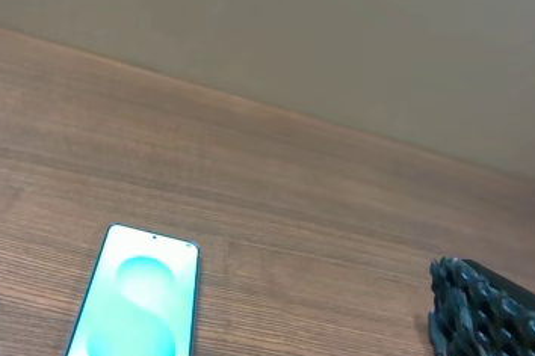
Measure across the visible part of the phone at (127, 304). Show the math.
Physical size ≈ 6.9 cm
Edge pixels: (83, 301), (193, 309)
Size in pixels = √((193 − 83)² + (309 − 301)²) = 110 px
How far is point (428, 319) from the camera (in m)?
0.384
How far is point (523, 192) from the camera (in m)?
0.668
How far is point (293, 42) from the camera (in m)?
0.621
